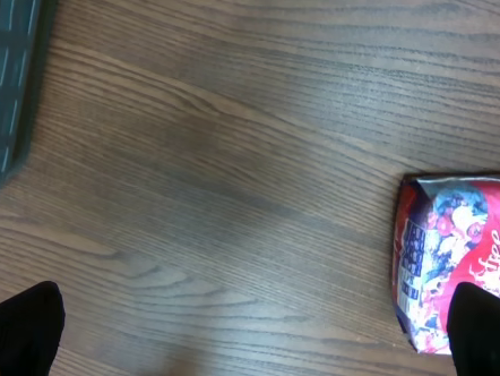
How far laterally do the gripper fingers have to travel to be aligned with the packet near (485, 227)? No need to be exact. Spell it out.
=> Right: one hundred sixty-two millimetres
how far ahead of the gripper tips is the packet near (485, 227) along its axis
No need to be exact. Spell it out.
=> One hundred thirty-six millimetres
